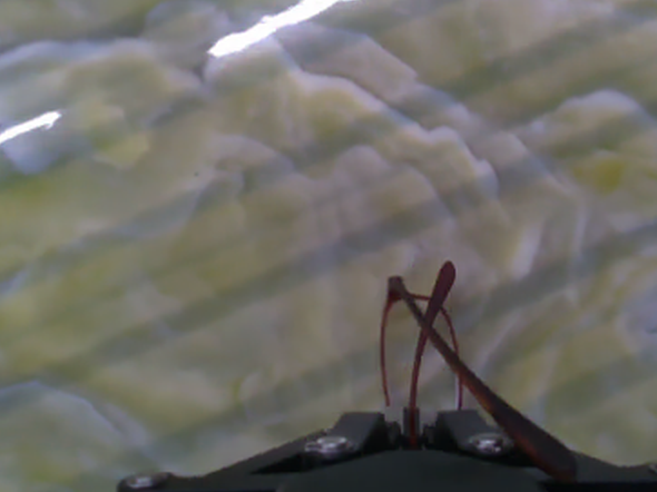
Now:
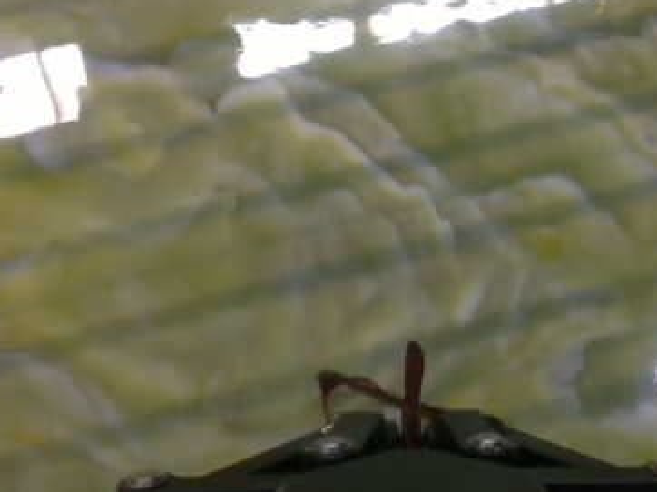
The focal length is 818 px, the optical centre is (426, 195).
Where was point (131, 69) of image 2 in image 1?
[103, 47]
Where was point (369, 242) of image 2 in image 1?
[400, 200]
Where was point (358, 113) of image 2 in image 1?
[365, 55]
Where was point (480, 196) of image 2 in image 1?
[519, 129]
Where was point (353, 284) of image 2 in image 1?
[388, 250]
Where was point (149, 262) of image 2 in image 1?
[157, 260]
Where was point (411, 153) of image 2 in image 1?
[432, 91]
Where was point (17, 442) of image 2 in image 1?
[42, 481]
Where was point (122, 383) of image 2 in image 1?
[148, 400]
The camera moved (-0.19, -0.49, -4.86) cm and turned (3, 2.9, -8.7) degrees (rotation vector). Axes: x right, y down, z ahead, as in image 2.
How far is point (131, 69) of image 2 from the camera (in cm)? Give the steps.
Match in image 1: (103, 47)
Lens distortion: small
Corrected for the turn = (103, 47) rotated by (-3, -2.9, 8.7) degrees = (81, 37)
Shift in x = 81 − 131 = -50 px
Pixels from centre = 81 − 426 = -345 px
Depth = (focal length × move right − pixels from centre × move ahead) / shift = (818 × (-0.19) − (-345) × (-4.86)) / (-50) = (-155.42 − 1676.7) / (-50) = -1832.12 / (-50) = 36.6 cm
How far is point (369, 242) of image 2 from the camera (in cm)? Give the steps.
Match in image 1: (400, 200)
Lens distortion: small
Corrected for the turn = (400, 200) rotated by (-3, -2.9, 8.7) degrees = (355, 236)
Shift in x = 355 − 369 = -14 px
Pixels from centre = 355 − 426 = -71 px
Depth = (focal length × move right − pixels from centre × move ahead) / shift = (818 × (-0.19) − (-71) × (-4.86)) / (-14) = (-155.42 − 345.06) / (-14) = -500.48 / (-14) = 35.7 cm
